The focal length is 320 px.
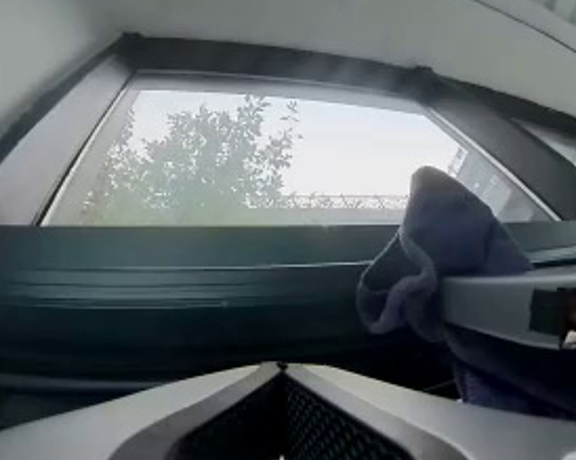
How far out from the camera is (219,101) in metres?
0.817

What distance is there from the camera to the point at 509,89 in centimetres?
110.0

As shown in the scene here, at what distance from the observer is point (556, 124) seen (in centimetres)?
122.3

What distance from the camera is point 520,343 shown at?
133mm

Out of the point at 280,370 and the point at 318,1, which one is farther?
the point at 318,1

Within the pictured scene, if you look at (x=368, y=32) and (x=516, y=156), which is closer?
(x=516, y=156)

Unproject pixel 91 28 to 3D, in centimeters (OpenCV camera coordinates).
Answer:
(-39.6, -41.0, 51.0)

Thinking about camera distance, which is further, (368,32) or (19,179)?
(368,32)

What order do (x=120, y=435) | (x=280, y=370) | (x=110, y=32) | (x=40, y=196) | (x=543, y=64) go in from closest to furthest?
(x=120, y=435) < (x=280, y=370) < (x=40, y=196) < (x=110, y=32) < (x=543, y=64)

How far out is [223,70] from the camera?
32.77 inches

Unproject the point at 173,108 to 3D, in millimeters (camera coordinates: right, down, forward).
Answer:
(-289, -309, 743)

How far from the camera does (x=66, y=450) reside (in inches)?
2.06

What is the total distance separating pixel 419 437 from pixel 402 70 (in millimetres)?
1127

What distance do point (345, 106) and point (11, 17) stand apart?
912 mm

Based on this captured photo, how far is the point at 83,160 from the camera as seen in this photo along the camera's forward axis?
1.424 feet

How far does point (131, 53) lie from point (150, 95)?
0.127m

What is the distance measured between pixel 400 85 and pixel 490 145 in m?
0.405

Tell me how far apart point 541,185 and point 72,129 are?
881mm

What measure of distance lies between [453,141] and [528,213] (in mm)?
324

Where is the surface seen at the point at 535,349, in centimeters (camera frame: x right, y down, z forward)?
(12.3, 6.0, 13.2)

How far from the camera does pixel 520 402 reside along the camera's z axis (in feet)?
0.448

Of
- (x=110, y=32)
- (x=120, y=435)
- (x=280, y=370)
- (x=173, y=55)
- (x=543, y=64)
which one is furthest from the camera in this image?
(x=543, y=64)

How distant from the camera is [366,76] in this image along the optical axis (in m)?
0.940
